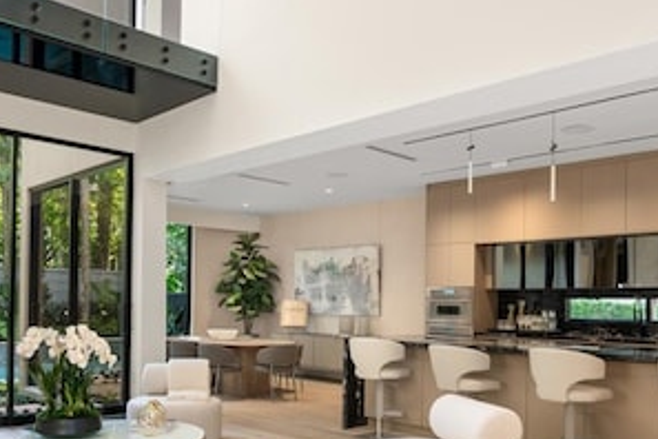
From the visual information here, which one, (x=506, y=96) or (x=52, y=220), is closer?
(x=506, y=96)

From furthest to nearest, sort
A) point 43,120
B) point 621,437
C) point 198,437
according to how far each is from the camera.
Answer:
point 43,120, point 621,437, point 198,437

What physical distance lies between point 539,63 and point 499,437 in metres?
2.27

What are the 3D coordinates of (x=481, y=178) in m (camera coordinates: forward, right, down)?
(8.26, 1.92, -0.48)

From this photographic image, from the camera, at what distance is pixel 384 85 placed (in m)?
4.93

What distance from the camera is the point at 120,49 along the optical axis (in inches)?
217

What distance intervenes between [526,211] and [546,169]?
0.54m

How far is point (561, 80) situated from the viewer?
4.05 meters

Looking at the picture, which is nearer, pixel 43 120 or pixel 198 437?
pixel 198 437

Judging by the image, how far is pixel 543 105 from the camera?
14.2ft

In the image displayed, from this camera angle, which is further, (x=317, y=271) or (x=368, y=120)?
(x=317, y=271)

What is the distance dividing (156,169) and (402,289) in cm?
432

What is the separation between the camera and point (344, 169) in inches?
311

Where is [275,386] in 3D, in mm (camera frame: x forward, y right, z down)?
(9495, -819, 2573)

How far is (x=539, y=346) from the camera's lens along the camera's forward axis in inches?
205

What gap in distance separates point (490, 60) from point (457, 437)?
2403mm

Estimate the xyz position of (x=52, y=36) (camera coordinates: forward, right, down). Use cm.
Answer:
(511, -214, -138)

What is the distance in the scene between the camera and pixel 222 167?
21.3ft

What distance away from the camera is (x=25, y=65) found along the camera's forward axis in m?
5.59

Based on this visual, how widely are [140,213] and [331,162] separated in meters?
2.23

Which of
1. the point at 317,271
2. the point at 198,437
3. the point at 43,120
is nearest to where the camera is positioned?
the point at 198,437

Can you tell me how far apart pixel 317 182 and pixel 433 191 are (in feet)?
5.17

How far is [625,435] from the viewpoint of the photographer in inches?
192
